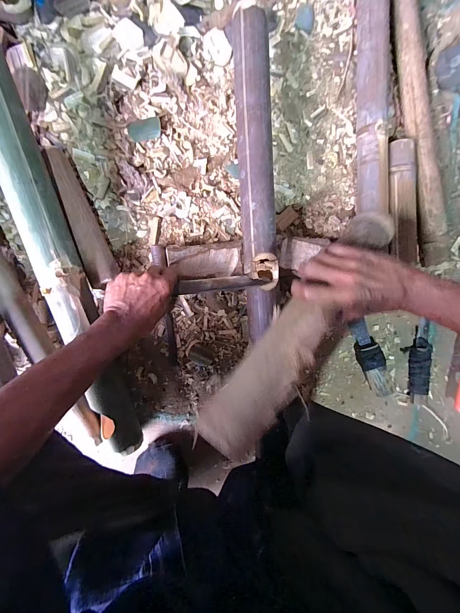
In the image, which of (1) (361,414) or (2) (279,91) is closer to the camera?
(2) (279,91)

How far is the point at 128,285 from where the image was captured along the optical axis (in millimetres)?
420

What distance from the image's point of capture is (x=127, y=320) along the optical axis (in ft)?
1.332

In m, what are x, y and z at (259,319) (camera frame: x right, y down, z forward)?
(0.052, 0.023, 0.505)

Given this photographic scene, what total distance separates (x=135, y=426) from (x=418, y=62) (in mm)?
894

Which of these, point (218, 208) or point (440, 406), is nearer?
point (218, 208)

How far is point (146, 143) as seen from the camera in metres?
0.539

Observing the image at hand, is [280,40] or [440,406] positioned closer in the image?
[280,40]

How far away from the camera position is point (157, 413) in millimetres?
574

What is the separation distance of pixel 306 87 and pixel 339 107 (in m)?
0.079

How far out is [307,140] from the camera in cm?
59.2

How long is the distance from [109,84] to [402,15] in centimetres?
58.4

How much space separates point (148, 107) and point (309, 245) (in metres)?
0.399

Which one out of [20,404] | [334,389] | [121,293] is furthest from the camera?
[334,389]

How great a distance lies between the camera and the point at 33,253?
17.36 inches

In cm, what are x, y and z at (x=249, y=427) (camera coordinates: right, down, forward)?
(2.1, 13.2, 31.1)

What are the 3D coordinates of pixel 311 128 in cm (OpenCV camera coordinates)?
(16.8, -36.6, 58.9)

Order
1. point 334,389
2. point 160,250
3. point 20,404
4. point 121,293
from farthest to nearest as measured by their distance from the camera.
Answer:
point 334,389 → point 160,250 → point 121,293 → point 20,404

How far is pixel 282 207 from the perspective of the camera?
23.42 inches

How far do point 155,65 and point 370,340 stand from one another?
26.84 inches

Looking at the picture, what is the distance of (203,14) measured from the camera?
53.1cm

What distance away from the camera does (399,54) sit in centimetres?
57.8

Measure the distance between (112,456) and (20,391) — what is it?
0.350 m
